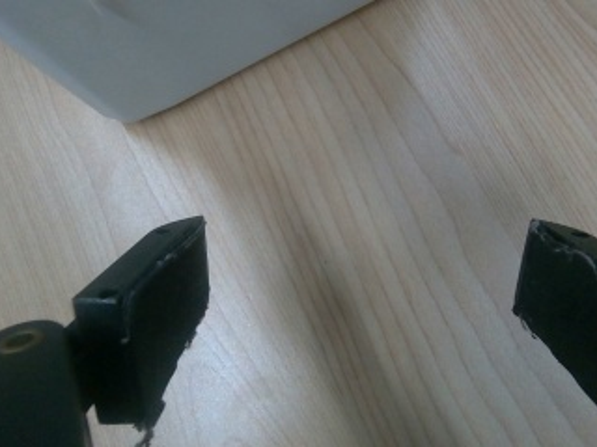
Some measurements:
point x=596, y=354/point x=10, y=136 closer to camera	Point x=596, y=354.
farther target (the table seen at x=450, y=151, point x=564, y=257)	The table seen at x=450, y=151.
distant one of point x=96, y=310, point x=469, y=127	Point x=469, y=127.
point x=10, y=136–the table seen at x=450, y=151 distance	18.2 cm.
point x=413, y=200 camera distance	16.0 cm.
range point x=96, y=310 to point x=469, y=127	15.2 cm.
point x=390, y=179 distance to camera	16.2 cm.
d(point x=413, y=200, point x=564, y=257)	8.5 cm.
